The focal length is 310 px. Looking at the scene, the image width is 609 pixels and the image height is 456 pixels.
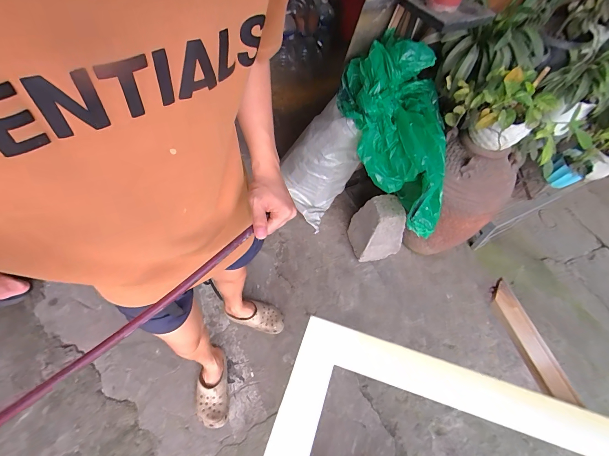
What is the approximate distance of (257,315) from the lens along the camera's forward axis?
1236mm

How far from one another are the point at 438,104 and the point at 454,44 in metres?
0.194

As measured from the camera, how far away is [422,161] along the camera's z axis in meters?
1.050

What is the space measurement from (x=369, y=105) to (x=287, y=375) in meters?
1.018

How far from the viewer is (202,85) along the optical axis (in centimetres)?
26.6

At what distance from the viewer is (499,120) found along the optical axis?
3.002 feet

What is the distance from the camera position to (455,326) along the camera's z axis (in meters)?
1.366

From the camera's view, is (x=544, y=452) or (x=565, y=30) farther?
(x=565, y=30)

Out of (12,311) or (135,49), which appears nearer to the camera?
(135,49)

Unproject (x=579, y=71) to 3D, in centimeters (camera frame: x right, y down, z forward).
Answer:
(106.0, -60.3, 118.7)

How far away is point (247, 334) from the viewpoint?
4.072 ft

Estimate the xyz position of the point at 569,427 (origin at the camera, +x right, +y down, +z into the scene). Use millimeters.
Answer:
(263, 198, 306)

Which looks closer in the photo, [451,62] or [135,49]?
[135,49]

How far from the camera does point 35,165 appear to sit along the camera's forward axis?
0.223m

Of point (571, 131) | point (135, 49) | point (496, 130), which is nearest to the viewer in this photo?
point (135, 49)

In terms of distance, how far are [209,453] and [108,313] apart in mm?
697

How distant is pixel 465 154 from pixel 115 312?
1521 millimetres

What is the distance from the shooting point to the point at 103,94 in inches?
8.58

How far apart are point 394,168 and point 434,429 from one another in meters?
0.971

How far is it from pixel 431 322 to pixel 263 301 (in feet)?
2.412

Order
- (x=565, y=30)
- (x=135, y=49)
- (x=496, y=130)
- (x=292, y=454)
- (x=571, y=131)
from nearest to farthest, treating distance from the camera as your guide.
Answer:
(x=135, y=49)
(x=292, y=454)
(x=496, y=130)
(x=571, y=131)
(x=565, y=30)

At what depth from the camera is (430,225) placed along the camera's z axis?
116.6 cm

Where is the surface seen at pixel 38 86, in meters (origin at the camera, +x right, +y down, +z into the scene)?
(-0.167, -0.089, 0.193)
